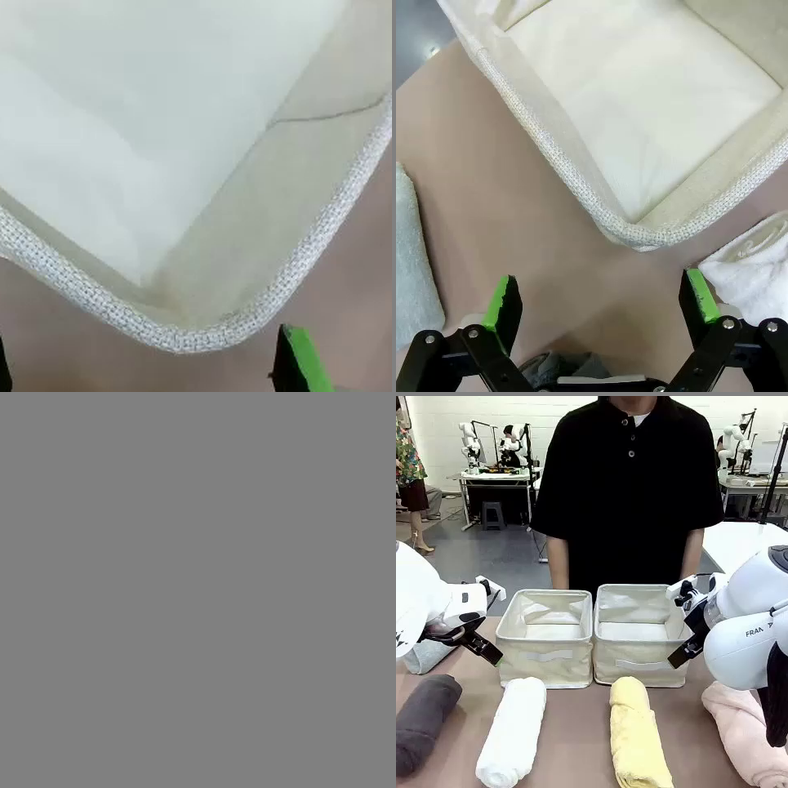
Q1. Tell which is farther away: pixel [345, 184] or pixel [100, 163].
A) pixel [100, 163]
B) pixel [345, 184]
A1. A

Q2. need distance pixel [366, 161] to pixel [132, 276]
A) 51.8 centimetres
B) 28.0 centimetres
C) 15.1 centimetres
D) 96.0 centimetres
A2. C

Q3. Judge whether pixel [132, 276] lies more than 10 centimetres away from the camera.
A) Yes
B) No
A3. A

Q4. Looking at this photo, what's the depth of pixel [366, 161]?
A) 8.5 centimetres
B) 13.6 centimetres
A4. B

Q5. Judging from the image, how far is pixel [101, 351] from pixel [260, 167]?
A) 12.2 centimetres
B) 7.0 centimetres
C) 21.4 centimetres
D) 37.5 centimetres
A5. A

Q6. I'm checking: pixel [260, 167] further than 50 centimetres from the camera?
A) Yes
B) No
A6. B

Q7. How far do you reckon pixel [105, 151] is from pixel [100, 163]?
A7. 0.7 centimetres

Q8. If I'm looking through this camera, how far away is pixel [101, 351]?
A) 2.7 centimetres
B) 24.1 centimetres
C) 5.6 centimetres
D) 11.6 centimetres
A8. B

